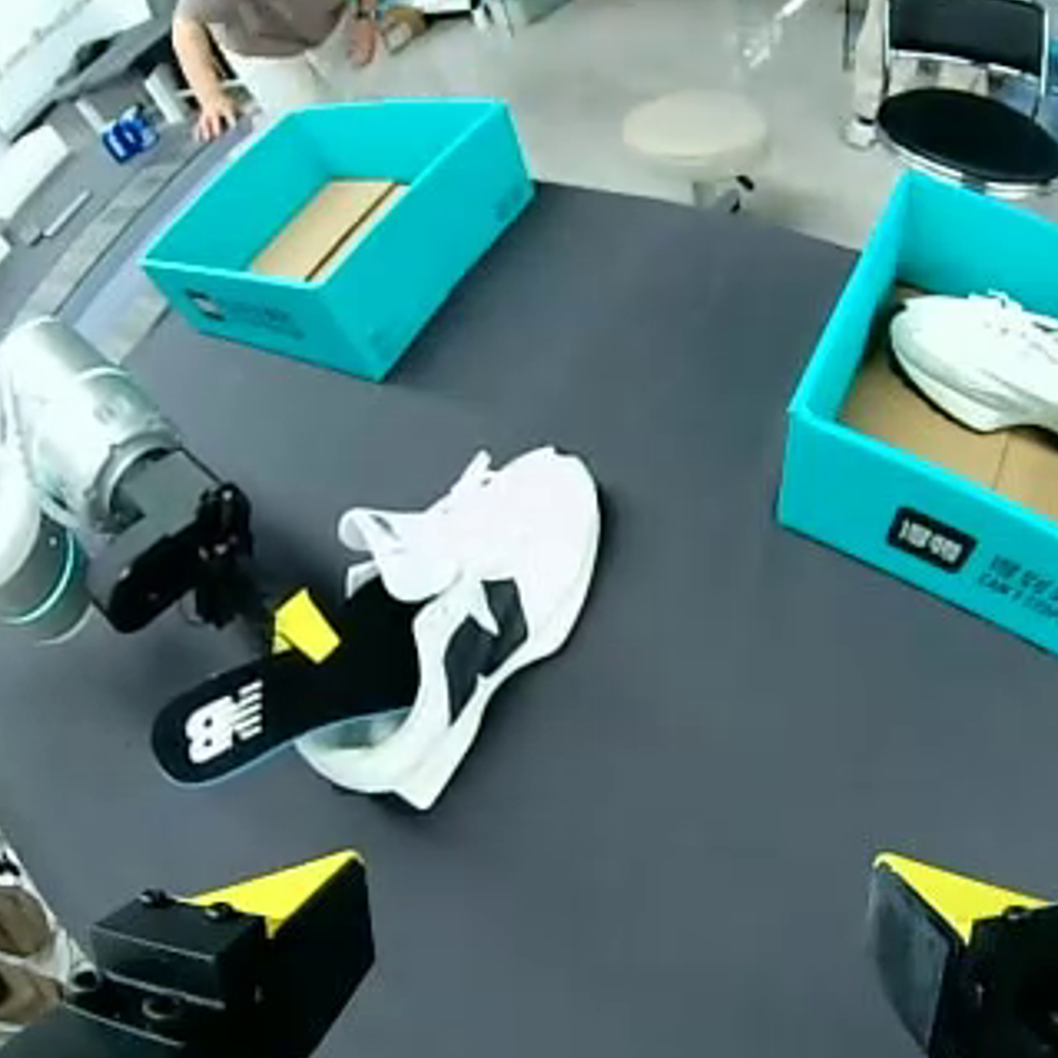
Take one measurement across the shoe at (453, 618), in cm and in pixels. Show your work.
Real size ≈ 25.5 cm
Edge pixels: (418, 808), (484, 455)
Size in the image = √((484 - 418)² + (808 - 455)²) = 359 px
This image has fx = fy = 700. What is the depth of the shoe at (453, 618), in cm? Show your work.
Distance from the camera = focal length · real size / size in the image = 700 · 25.5 / 359 = 49.7 cm
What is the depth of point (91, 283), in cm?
93.5
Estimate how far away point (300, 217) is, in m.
0.767
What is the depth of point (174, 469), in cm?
38.3
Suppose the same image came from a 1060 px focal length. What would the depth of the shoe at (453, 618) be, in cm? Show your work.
Distance from the camera = focal length · real size / size in the image = 1060 · 25.5 / 359 = 75.3 cm
